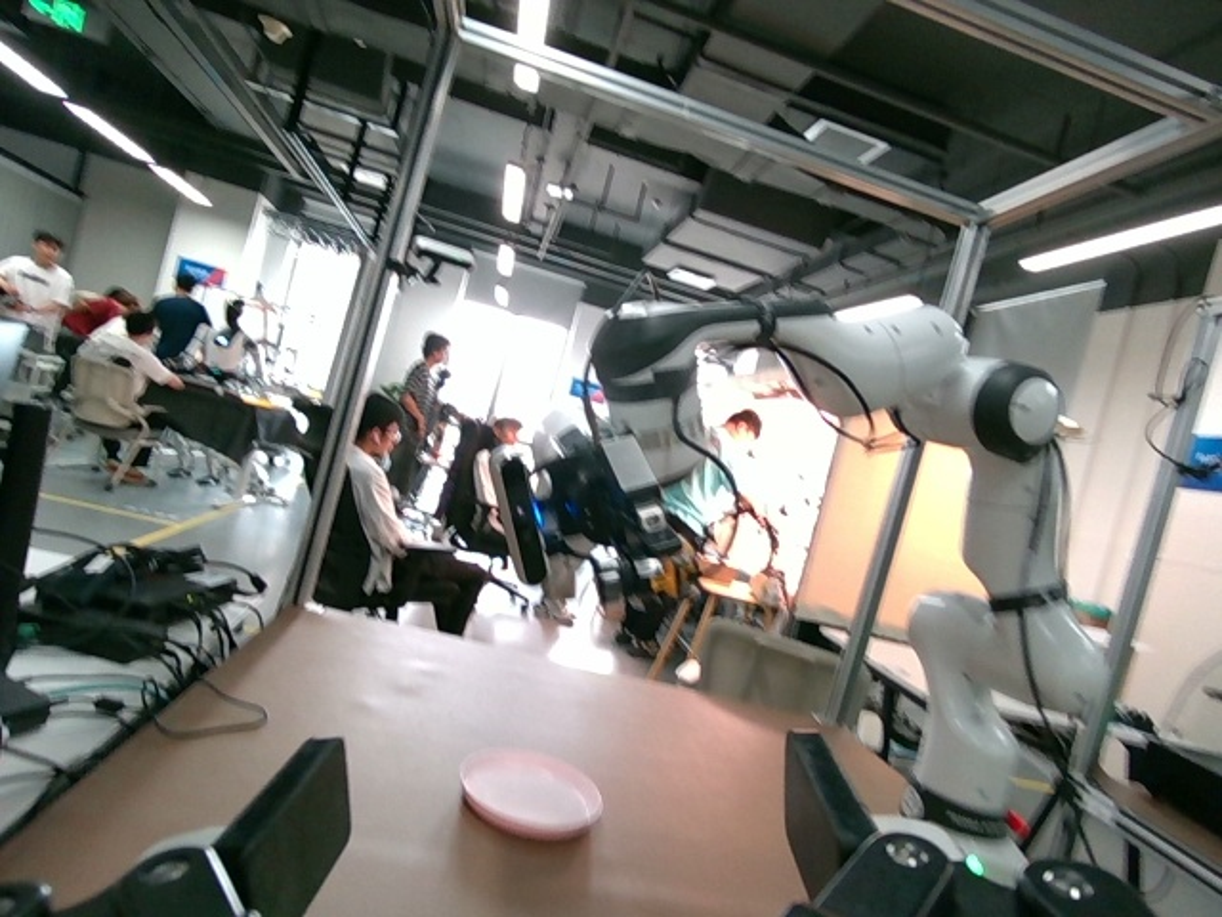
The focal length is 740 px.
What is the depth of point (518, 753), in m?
1.040
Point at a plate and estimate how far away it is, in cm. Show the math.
Pixel: (531, 793)
Edge pixels: (461, 777), (600, 812)
Size in the image = √((600 - 461)² + (812 - 777)²) = 143 px
Real size ≈ 18.3 cm
Distance from the camera = focal length · real size / size in the image = 740 · 18.3 / 143 = 94.7 cm
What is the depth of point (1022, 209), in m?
1.553
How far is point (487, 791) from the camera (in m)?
0.923
